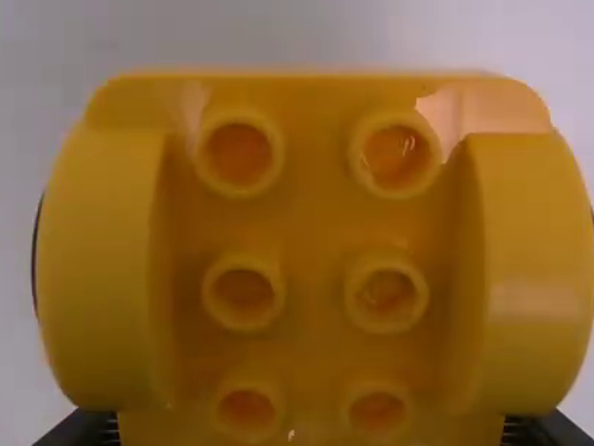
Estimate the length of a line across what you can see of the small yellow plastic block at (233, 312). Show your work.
Physical span ≈ 6.0 cm
Edges: (38, 312), (593, 312)
Span in the image = 593 − 38 = 555 px
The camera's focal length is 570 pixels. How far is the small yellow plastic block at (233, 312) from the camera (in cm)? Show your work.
Distance = focal length × physical span ÷ span in the image = 570 × 6.0 ÷ 555 = 6.2 cm
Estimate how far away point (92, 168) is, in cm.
6.3
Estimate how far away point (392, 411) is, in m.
0.072
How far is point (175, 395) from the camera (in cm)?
7.0
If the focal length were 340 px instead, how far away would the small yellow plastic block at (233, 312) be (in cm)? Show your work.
Distance = focal length × physical span ÷ span in the image = 340 × 6.0 ÷ 555 = 3.7 cm
